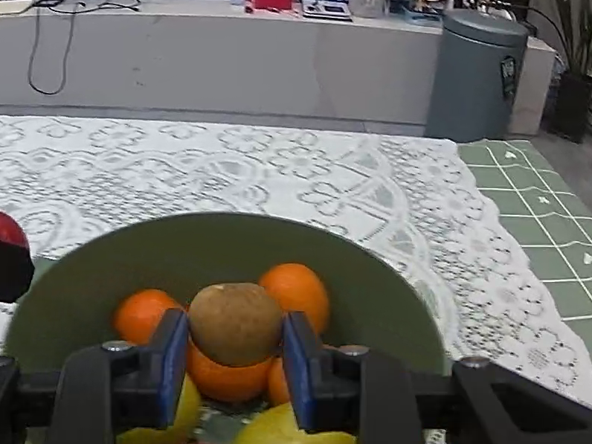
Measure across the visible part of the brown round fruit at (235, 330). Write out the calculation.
Real size ≈ 2.2 cm
Opposite edges: (235, 283), (235, 366)
Size in pixels = 366 − 283 = 83 px
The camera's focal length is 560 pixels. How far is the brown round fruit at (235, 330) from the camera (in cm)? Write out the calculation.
Distance = focal length × real size / size in pixels = 560 × 2.2 / 83 = 14.8 cm
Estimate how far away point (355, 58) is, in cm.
160.7
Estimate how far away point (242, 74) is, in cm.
164.9
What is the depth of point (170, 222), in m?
0.315
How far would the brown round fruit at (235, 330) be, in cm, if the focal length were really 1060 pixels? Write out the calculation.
Distance = focal length × real size / size in pixels = 1060 × 2.2 / 83 = 28.1 cm
